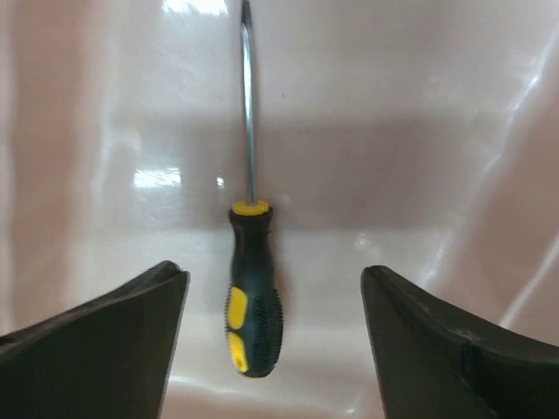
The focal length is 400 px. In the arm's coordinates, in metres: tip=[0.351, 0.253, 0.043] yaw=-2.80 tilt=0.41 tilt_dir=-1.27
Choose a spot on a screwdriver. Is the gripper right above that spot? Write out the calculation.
Screwdriver: pixel (254, 306)
Spot straight below the gripper: (271, 247)
Gap right in the picture: about -0.006 m
Gap up in the picture: about -0.021 m
Picture right, in the arm's axes = (cos(yaw), sin(yaw)) = (cos(-2.80), sin(-2.80)) = (-0.942, -0.335)
Picture up, in the arm's axes = (-sin(yaw), cos(yaw)) = (0.335, -0.942)
Move = gap right * picture right + gap up * picture up = -0.006 * (-0.942, -0.335) + (-0.021) * (0.335, -0.942) = (-0.001, 0.022) m
New position = tip + move = (0.351, 0.253) + (-0.001, 0.022) = (0.350, 0.275) m
Distance to move = sqrt((-0.001)^2 + 0.022^2) = 0.022 m
Lined up (within 0.02 m)? 0.022 >= 0.02, so no
